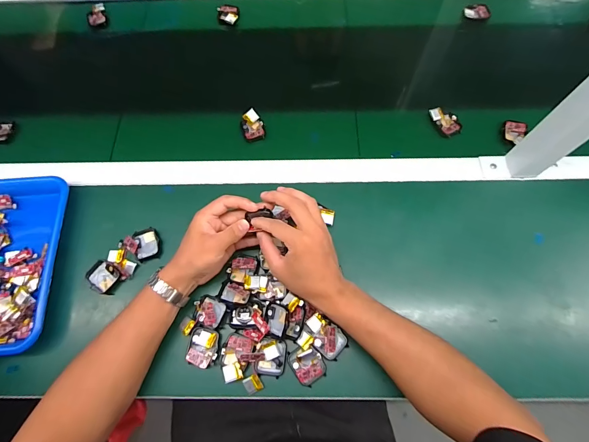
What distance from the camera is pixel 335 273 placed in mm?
381

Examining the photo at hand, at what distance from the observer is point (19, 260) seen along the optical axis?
0.45 meters

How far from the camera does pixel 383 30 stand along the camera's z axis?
3.652 feet

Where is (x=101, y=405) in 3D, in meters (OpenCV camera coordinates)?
(-0.212, 0.204, 0.352)

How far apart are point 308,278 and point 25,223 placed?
0.43 meters

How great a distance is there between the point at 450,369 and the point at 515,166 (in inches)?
12.54

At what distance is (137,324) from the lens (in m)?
0.38

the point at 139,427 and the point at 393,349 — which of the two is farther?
the point at 139,427

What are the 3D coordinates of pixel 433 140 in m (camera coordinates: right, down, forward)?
(0.227, -0.131, 0.522)

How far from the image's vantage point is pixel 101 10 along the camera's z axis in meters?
0.63

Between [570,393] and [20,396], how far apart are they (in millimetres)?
676

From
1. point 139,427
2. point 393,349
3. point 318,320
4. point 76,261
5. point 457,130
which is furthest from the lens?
point 139,427

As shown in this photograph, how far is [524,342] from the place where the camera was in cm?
40.6

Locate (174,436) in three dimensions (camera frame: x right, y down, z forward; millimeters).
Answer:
(-216, 389, 578)

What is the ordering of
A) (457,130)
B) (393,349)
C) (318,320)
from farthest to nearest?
(457,130)
(318,320)
(393,349)

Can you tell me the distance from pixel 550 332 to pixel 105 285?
0.59 m

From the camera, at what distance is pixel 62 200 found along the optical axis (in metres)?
0.47

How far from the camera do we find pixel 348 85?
4.171ft

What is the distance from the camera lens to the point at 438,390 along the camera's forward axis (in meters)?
0.33

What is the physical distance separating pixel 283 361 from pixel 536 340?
32.2 cm

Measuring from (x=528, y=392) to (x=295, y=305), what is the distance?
302mm

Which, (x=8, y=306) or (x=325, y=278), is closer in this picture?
(x=325, y=278)

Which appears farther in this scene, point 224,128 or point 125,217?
point 224,128
